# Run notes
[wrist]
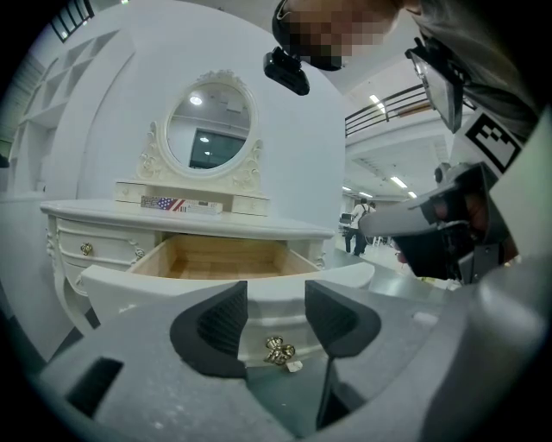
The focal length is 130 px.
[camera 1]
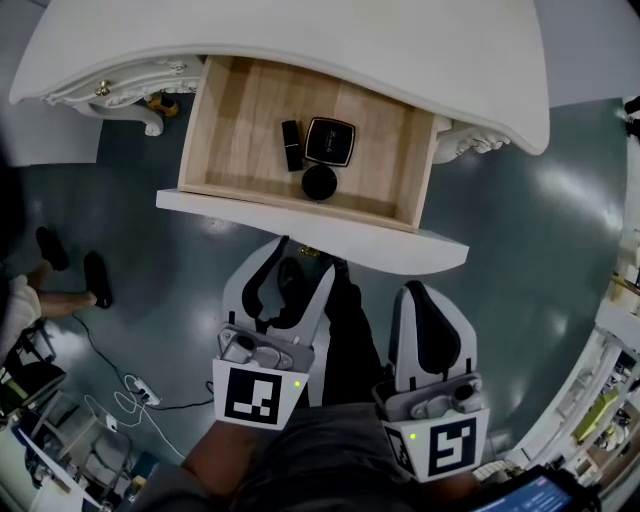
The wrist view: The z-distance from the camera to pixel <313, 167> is 88.0 cm.
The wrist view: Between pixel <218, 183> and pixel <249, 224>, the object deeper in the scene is pixel <218, 183>.
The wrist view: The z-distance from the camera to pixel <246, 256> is 38.1 cm.
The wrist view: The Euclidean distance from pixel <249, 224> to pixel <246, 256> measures 13.8 cm.
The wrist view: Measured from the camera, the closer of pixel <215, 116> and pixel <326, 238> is pixel <326, 238>.
